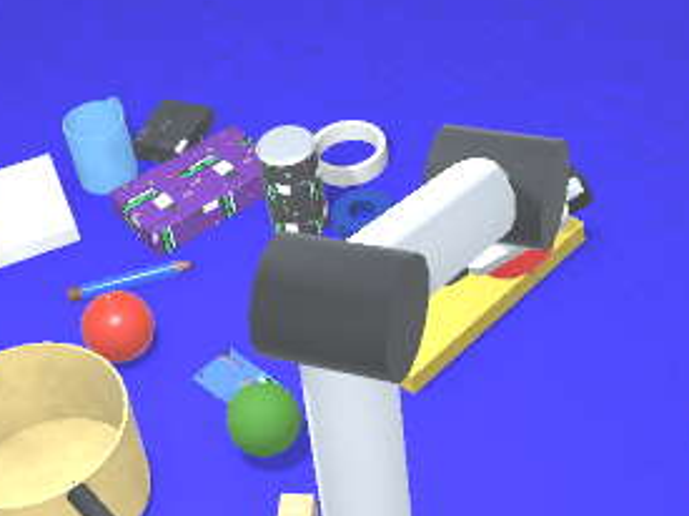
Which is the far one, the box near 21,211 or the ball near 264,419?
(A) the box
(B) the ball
(A)
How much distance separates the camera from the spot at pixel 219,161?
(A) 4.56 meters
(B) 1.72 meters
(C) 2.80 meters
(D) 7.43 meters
(B)
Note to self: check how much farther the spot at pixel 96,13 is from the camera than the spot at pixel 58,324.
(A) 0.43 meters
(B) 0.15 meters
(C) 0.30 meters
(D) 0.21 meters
(A)
